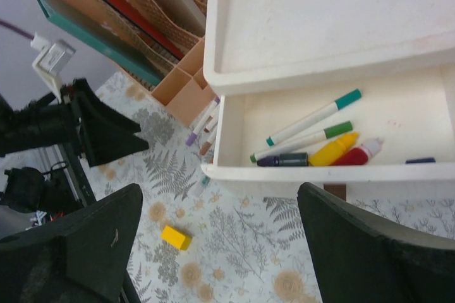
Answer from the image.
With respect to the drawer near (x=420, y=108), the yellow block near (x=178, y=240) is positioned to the left in the frame.
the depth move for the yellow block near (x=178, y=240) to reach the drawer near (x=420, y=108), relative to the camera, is closer
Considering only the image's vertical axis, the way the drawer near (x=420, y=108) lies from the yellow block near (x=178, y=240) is up.
